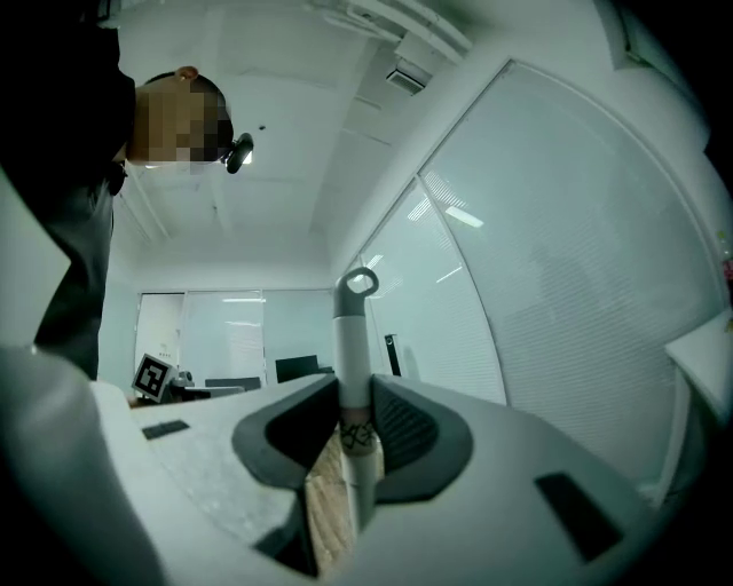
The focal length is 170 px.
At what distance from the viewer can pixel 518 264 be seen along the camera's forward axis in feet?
2.227

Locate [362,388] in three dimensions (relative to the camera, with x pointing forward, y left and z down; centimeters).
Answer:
(9.5, -0.1, 5.7)

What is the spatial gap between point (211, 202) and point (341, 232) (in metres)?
2.175

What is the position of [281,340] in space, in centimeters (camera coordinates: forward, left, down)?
(245.0, 121.7, 71.8)

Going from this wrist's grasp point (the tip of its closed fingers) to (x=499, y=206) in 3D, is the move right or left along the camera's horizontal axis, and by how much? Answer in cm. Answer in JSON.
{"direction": "right", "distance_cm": 74.7}

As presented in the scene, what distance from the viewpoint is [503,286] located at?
2.482 feet

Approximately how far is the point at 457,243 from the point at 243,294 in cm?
286.1

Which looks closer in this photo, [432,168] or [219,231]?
[432,168]

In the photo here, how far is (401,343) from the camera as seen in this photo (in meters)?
1.520

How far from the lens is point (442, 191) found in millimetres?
1045

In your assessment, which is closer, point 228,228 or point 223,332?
point 223,332

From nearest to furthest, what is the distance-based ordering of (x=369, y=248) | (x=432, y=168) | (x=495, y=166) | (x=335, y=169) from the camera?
(x=495, y=166), (x=432, y=168), (x=369, y=248), (x=335, y=169)

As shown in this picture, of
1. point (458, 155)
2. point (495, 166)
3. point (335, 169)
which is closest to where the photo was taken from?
point (495, 166)

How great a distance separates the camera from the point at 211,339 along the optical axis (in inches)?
79.69

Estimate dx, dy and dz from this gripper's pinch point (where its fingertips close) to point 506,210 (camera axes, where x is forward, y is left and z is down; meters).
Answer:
(0.589, -0.765, -0.488)

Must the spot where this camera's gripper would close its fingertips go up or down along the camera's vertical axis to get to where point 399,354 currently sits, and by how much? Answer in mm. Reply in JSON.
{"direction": "down", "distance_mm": 518}

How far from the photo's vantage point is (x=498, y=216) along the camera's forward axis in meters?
0.739

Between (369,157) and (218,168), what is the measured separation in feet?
6.622

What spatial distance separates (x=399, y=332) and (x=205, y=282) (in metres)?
2.925

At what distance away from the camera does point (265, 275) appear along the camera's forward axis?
8.724ft

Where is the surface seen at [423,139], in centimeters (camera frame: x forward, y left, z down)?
(109.4, -50.5, -126.2)

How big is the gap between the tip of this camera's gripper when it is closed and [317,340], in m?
2.750

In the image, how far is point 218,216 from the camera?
2297 mm

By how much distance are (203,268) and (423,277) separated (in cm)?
320.8

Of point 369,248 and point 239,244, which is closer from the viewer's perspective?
point 369,248

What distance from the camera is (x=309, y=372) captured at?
2319 millimetres

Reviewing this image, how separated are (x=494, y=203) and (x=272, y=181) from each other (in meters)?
2.743
